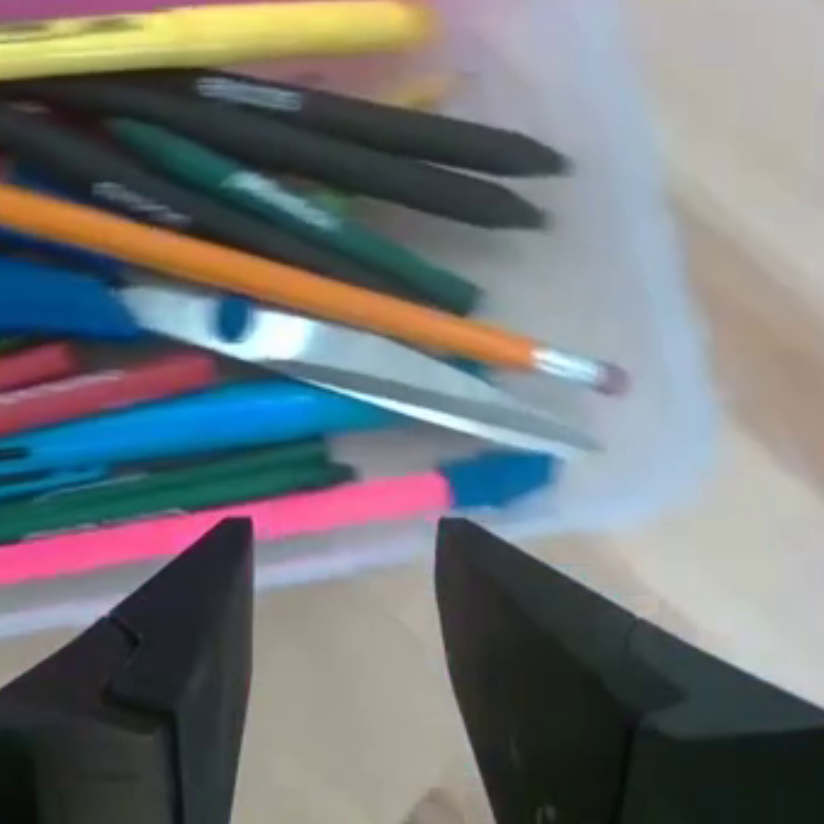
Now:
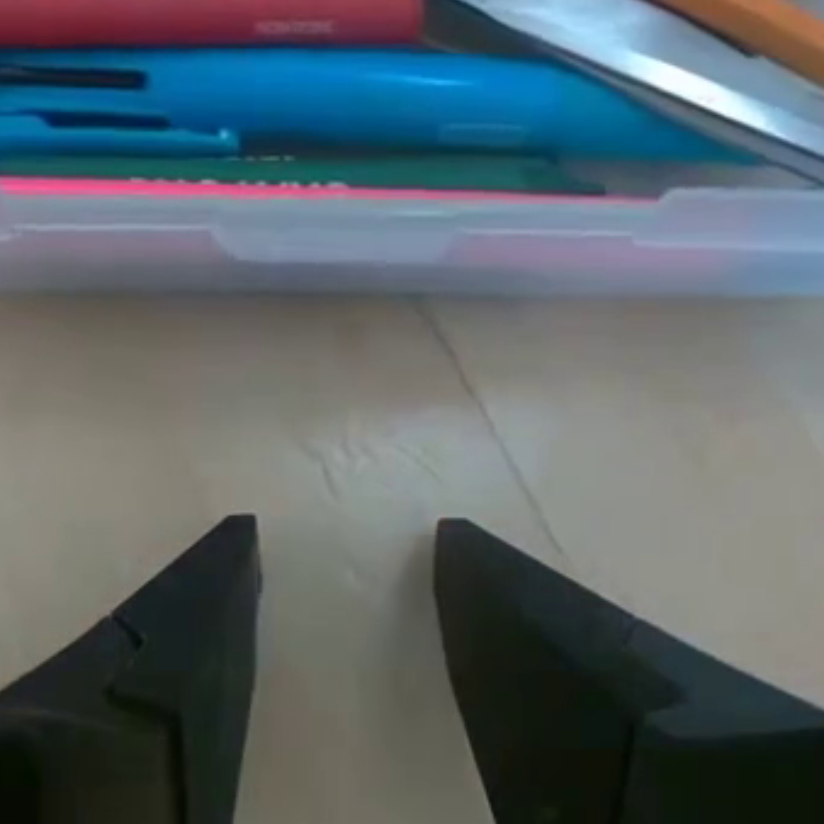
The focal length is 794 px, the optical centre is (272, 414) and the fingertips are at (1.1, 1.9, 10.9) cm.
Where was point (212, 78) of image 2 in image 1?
[79, 439]
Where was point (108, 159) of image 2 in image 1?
[17, 501]
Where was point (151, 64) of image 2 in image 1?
[34, 439]
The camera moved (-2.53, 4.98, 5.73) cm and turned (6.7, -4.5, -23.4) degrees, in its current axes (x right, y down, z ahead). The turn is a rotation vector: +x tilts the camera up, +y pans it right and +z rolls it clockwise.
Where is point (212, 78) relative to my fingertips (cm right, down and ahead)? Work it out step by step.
In image 1: (79, 439)
Lens distortion: small
With the camera's turn undone = (79, 439) rotated by (-6.7, 4.5, 23.4) degrees = (129, 463)
Parallax in y = 463 - 78 = 385 px
Pixels from centre = 463 - 414 = 49 px
Depth = (focal length · move down - pixels from centre · move ahead) / parallax = (794 · 4.98 - 49 · 5.73) / 385 = (3954.12 - 280.77) / 385 = 3673.35 / 385 = 9.5 cm
Right of the camera = (x - centre x) · depth / focal length = (212 - 272) · 9.5 / 794 = -0.7 cm
Down from the camera = (y - centre y) · depth / focal length = (78 - 414) · 9.5 / 794 = -4.0 cm
Offset = (right, down, depth) - fingertips = (-0.7, -4.0, 9.5) - (1.1, 1.9, 10.9) = (-1.8, -5.9, -1.4) cm
Would closing now pinch that exact spot? no
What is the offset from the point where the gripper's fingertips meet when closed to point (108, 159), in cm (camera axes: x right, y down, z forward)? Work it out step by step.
In image 1: (17, 501)
Lens distortion: small
With the camera's turn undone = (17, 501) rotated by (-6.7, 4.5, 23.4) degrees = (48, 495)
Parallax in y = 495 - 159 = 336 px
Pixels from centre = 495 - 414 = 81 px
Depth = (focal length · move down - pixels from centre · move ahead) / parallax = (794 · 4.98 - 81 · 5.73) / 336 = (3954.12 - 464.13) / 336 = 3489.99 / 336 = 10.4 cm
Right of the camera = (x - centre x) · depth / focal length = (108 - 272) · 10.4 / 794 = -2.1 cm
Down from the camera = (y - centre y) · depth / focal length = (159 - 414) · 10.4 / 794 = -3.3 cm
Offset = (right, down, depth) - fingertips = (-2.1, -3.3, 10.4) - (1.1, 1.9, 10.9) = (-3.2, -5.2, -0.5) cm
Would closing now pinch that exact spot? no
